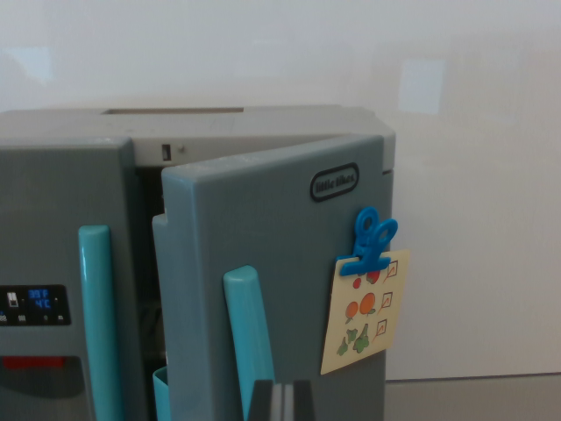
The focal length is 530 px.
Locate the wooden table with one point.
I don't see a wooden table.
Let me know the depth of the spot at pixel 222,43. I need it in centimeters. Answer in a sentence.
Judging by eye, the spot at pixel 222,43 is 53.8 cm from the camera.
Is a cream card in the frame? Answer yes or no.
Yes.
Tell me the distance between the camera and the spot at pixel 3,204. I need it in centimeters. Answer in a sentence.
The spot at pixel 3,204 has a depth from the camera of 30.7 cm.
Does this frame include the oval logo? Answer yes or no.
Yes.
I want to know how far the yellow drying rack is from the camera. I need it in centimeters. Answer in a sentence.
I can't see the yellow drying rack here.
